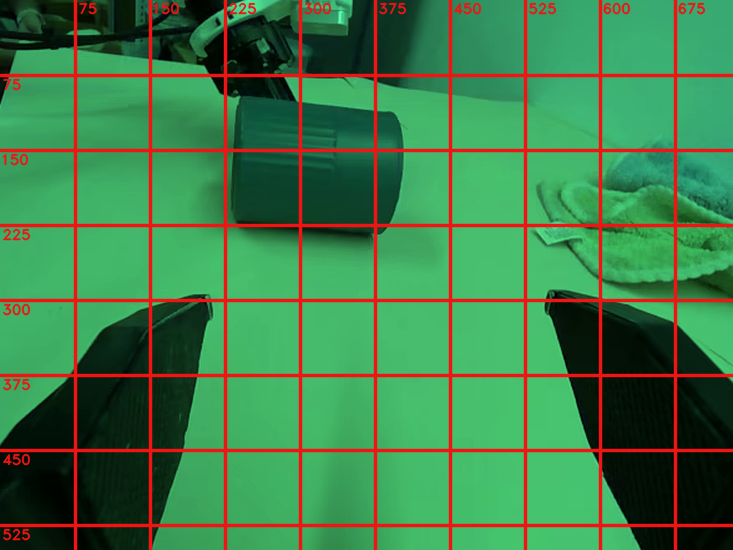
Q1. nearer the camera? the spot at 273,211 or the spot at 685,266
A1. The spot at 273,211

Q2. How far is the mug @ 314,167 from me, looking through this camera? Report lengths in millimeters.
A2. Roughly 280 millimeters

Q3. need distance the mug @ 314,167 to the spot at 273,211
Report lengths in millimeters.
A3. Roughly 37 millimeters

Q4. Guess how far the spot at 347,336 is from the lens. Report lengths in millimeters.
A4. Roughly 246 millimeters

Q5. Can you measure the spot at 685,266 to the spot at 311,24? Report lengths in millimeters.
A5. Roughly 309 millimeters

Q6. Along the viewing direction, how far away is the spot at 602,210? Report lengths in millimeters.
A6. Roughly 431 millimeters

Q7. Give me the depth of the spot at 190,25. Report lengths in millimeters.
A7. Roughly 357 millimeters

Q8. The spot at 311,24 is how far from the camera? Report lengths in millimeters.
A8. Roughly 341 millimeters

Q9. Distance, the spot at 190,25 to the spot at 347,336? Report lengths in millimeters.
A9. Roughly 271 millimeters

